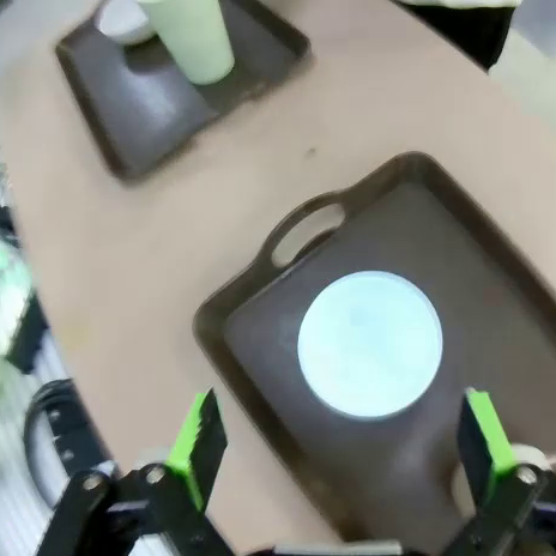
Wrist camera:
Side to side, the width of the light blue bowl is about 116 mm.
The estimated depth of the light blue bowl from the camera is 344 mm.
